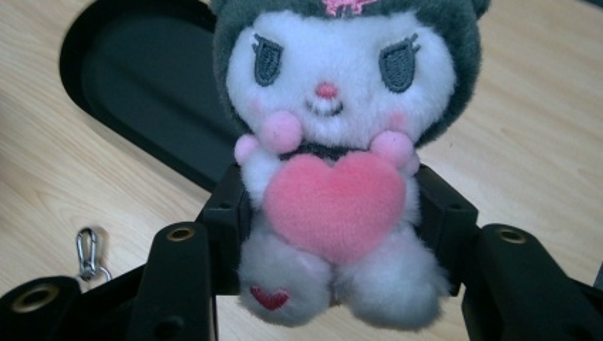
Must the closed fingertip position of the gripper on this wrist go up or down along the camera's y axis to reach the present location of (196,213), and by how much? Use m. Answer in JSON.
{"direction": "down", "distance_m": 0.034}

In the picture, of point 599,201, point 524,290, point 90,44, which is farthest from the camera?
point 90,44

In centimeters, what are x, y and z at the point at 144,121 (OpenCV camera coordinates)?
(-15.8, -4.9, 31.0)

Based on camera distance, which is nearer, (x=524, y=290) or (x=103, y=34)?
(x=524, y=290)

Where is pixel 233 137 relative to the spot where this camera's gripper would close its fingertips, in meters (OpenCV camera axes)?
(-0.074, -0.039, 0.190)

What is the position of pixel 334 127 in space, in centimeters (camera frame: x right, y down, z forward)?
(0.8, -1.0, 7.0)

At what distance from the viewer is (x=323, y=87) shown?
6.7cm

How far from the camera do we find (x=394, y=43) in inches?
2.55

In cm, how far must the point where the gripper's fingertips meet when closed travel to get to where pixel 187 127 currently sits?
23.4

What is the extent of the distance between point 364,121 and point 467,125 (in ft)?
0.90

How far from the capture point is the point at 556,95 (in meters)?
0.30

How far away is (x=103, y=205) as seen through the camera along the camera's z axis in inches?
11.57

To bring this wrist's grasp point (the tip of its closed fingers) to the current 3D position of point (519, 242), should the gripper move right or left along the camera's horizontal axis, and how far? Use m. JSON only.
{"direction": "right", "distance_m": 0.037}

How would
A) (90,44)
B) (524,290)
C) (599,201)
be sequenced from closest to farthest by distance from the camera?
(524,290) < (599,201) < (90,44)

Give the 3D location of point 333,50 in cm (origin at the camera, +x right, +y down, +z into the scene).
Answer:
(0.7, -2.5, 6.5)

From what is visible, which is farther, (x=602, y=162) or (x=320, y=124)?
(x=602, y=162)

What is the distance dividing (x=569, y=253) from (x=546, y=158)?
0.286 feet

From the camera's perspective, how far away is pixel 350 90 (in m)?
0.07

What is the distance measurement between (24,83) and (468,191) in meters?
0.47

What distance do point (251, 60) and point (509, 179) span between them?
0.989ft

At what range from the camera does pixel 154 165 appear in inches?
11.83

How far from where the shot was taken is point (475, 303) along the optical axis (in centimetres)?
6.6

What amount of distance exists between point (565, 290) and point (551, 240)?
29.0 centimetres

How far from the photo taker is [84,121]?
0.31 m

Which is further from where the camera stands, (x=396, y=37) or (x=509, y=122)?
(x=509, y=122)

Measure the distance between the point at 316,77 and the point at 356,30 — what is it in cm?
1.3

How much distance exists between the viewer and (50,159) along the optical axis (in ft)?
1.00
